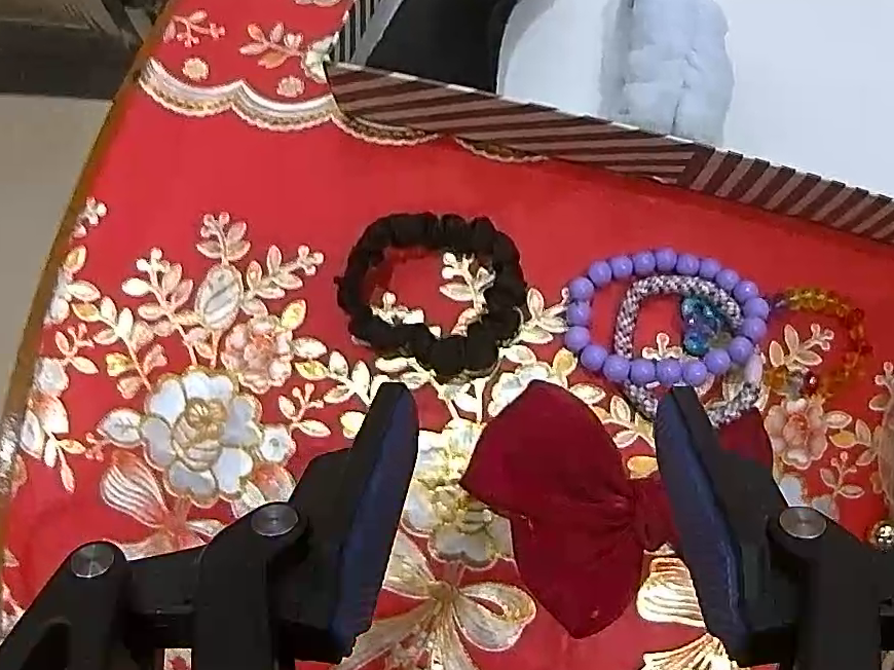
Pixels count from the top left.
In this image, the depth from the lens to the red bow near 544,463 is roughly twenty centimetres.
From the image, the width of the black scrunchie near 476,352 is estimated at seven centimetres.
